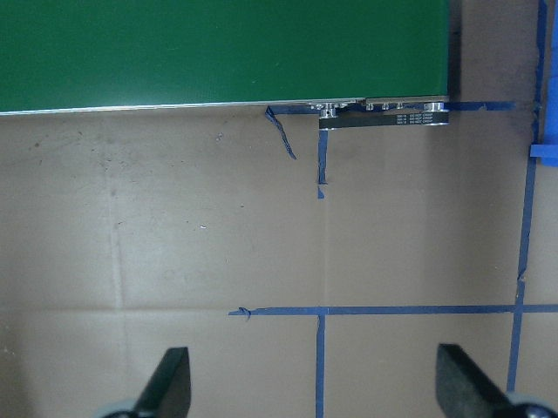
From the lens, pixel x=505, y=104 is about 17.8 in away.
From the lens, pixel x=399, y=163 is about 18.3 in away.
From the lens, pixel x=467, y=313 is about 19.3 in away.
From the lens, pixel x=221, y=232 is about 18.9 in away.
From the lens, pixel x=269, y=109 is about 18.0 in away.
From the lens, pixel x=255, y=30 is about 14.9 in away.
